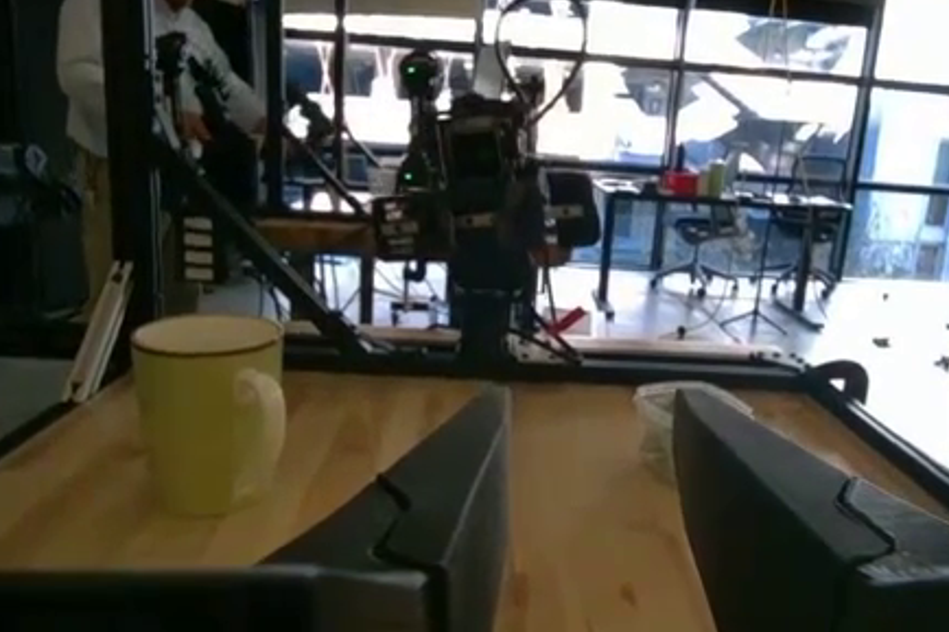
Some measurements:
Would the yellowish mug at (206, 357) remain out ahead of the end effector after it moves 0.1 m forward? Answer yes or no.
yes
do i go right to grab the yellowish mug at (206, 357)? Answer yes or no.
no
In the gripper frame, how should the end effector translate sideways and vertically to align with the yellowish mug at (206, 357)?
left: 0.216 m / down: 0.128 m
